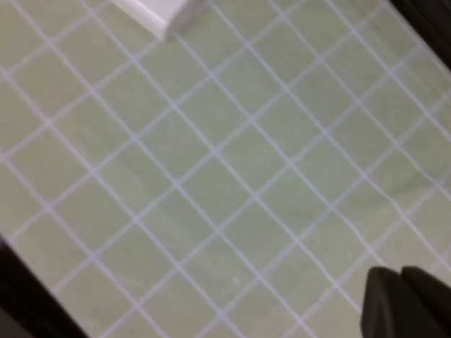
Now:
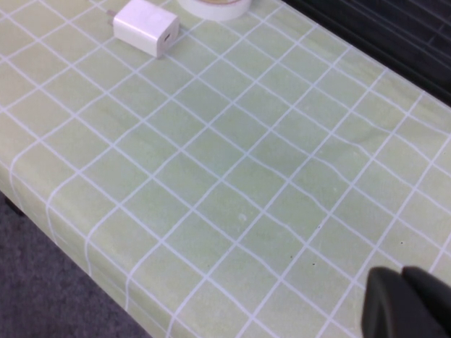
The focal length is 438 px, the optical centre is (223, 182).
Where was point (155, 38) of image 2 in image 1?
[162, 21]
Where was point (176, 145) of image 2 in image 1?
[172, 177]
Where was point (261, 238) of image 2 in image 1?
[252, 310]
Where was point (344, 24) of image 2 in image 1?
[423, 10]
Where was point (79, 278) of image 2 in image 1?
hidden
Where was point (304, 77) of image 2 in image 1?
[349, 88]
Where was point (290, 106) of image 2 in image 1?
[322, 132]
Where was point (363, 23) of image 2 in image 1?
[448, 18]
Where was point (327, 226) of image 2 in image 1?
[329, 302]
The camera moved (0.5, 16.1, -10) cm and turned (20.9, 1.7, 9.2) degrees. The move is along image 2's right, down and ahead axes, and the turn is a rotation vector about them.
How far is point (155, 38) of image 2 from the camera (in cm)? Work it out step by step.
Same point in image 1: (162, 21)
Lens distortion: small
Corrected for the turn = (162, 21) rotated by (-20.9, -1.7, -9.2) degrees = (141, 198)
Disparity in y = 198 - 38 = 160 px
Pixels from centre = 198 - 182 = 16 px
Depth = (focal length × move down - pixels from centre × move ahead) / disparity = (438 × 16.1 - 16 × (-10)) / 160 = (7051.8 - (-160)) / 160 = 7211.8 / 160 = 45.1 cm
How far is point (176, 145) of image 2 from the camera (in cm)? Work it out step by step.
Same point in image 1: (172, 177)
Lens distortion: small
Corrected for the turn = (172, 177) rotated by (-20.9, -1.7, -9.2) degrees = (168, 353)
Disparity in y = 353 - 145 = 208 px
Pixels from centre = 353 - 182 = 171 px
Depth = (focal length × move down - pixels from centre × move ahead) / disparity = (438 × 16.1 - 171 × (-10)) / 208 = (7051.8 - (-1710)) / 208 = 8761.8 / 208 = 42.1 cm
